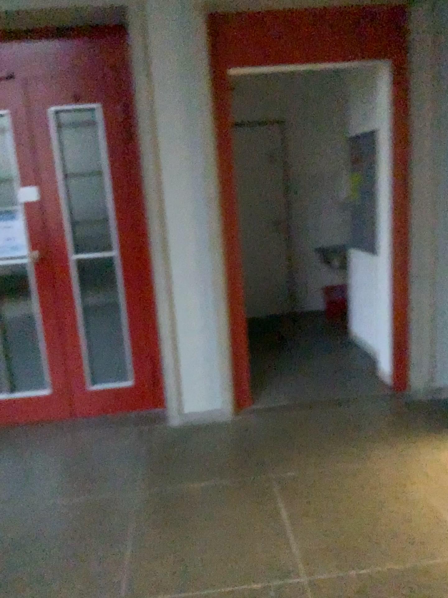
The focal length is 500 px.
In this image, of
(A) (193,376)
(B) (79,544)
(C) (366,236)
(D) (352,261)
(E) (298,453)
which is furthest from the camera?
(D) (352,261)

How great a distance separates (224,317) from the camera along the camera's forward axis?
120 inches

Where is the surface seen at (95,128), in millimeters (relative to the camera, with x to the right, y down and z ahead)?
(-760, -978, 3008)

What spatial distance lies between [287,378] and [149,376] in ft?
3.48

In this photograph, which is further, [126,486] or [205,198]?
[205,198]

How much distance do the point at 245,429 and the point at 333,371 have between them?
109 cm

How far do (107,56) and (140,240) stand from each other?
108cm

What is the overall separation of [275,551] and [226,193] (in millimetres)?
1909

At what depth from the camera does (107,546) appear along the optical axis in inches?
82.7

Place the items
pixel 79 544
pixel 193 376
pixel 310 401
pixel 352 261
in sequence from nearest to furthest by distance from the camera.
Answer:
pixel 79 544, pixel 193 376, pixel 310 401, pixel 352 261

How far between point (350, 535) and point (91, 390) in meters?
1.91

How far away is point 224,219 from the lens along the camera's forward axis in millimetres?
3010

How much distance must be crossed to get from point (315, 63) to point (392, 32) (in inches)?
19.1

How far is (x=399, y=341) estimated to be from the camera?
330 cm

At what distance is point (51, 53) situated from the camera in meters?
2.90

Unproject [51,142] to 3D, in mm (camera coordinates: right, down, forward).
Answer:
(-1021, -890, 2996)

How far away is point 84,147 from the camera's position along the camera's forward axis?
304 cm

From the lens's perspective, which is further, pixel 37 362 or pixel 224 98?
pixel 37 362

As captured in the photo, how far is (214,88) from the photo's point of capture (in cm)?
286

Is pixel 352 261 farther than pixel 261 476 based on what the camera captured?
Yes

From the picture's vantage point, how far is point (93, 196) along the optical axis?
3.11 m

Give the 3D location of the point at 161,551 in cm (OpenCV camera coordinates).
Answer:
(-25, 105, 205)

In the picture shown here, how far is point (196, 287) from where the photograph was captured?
302 centimetres
